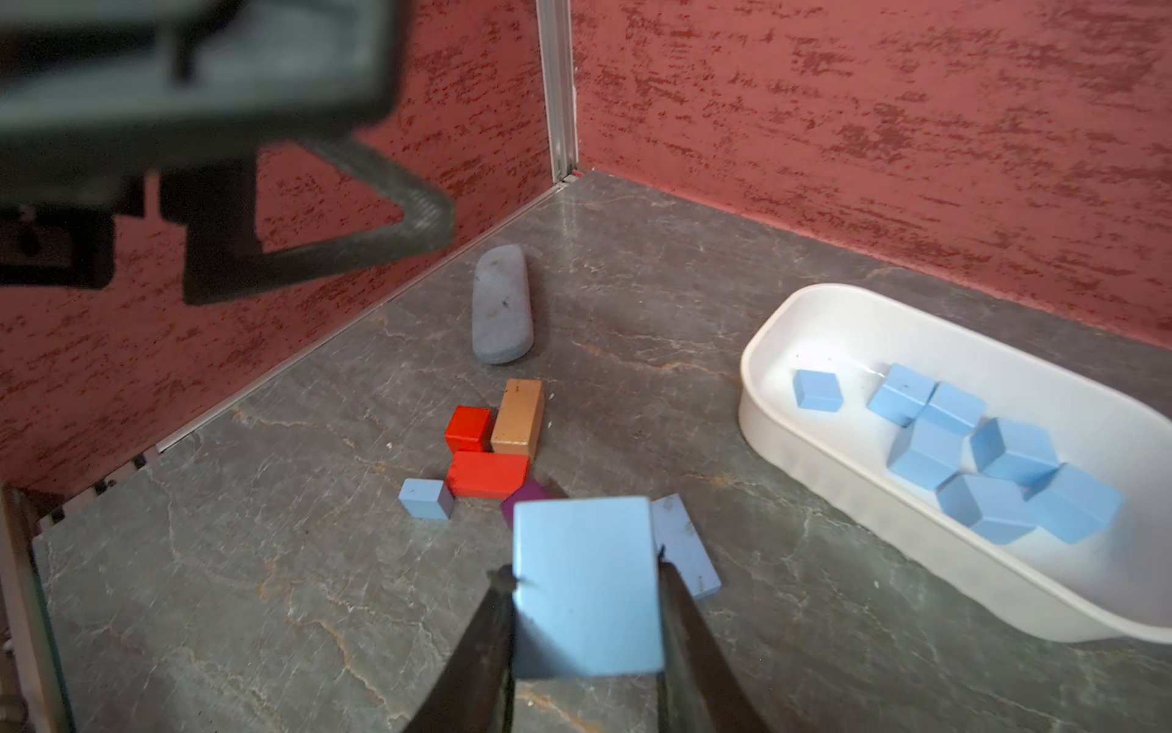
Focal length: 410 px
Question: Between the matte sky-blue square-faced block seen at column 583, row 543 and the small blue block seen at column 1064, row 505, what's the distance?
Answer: 358 millimetres

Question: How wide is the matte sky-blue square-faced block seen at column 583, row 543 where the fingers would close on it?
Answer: 28 millimetres

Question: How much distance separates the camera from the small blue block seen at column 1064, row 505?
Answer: 260 millimetres

